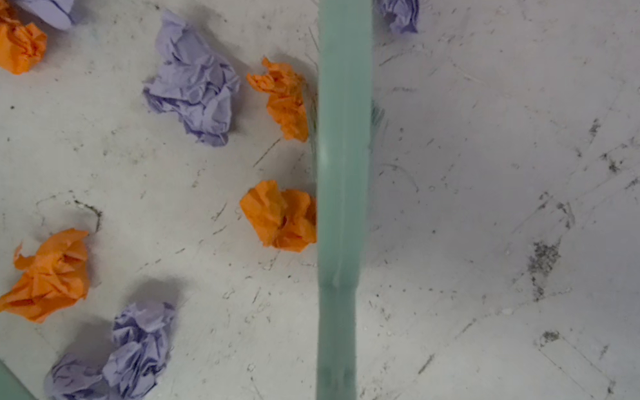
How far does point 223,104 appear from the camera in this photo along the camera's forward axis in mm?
188

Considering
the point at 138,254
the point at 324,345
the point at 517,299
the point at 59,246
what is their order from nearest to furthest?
the point at 324,345 < the point at 59,246 < the point at 138,254 < the point at 517,299

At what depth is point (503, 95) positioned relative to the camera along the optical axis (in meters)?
0.210

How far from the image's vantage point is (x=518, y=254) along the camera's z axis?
0.210 meters

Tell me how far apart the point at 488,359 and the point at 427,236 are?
6.3 centimetres

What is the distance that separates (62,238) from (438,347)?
165 millimetres

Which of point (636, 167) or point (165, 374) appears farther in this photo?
point (636, 167)

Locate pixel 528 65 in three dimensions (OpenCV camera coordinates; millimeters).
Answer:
(103, -62, 212)

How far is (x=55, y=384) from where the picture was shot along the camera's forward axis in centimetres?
15.8

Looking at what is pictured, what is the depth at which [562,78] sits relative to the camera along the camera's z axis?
0.215 meters

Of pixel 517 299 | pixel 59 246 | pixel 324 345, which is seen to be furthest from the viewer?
pixel 517 299

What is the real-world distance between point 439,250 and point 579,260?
0.075 metres

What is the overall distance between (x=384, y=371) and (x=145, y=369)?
4.01 inches

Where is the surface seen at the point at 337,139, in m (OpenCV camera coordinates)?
(0.003, -0.010, 0.079)

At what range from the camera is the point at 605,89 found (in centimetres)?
21.9

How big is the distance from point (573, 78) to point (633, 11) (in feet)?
0.163

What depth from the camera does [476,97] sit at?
0.207 metres

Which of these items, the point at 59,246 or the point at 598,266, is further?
the point at 598,266

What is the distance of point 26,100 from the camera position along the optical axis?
0.178 m

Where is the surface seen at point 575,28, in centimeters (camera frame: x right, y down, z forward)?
(12.9, -8.2, 21.6)

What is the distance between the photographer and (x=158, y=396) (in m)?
0.185

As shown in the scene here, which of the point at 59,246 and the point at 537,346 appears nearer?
the point at 59,246

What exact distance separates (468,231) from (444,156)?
0.036m
